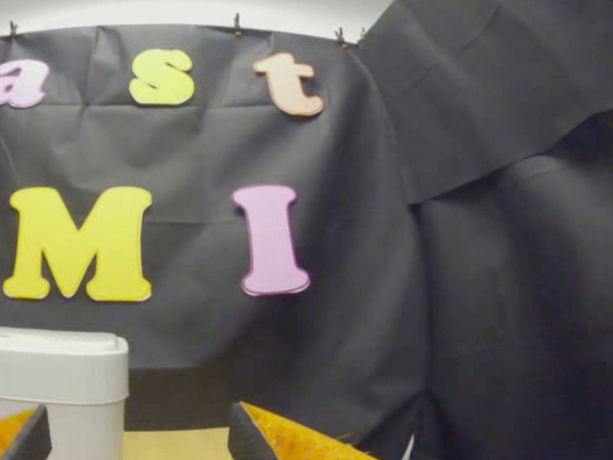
- How far back from the lens is the spot at <309, 19>? Roughly is fine. Reply in plain English.
- About 1835 mm.
- Depth to the spot at <154, 180>, please. Roughly is fine. Reply in plain English.
- 846 mm.
- Estimate how far from the lens the spot at <276, 361> is. Roughly is fine. Reply in plain English.
- Approximately 823 mm.
- Is the spot at <434, 192> nearer to the camera than the spot at <132, 209>, or the other way round? Reply in plain English.
- The spot at <132, 209> sits closer.
- The spot at <276, 411> — depth? Roughly is fine. Reply in plain English.
- About 794 mm from the camera.
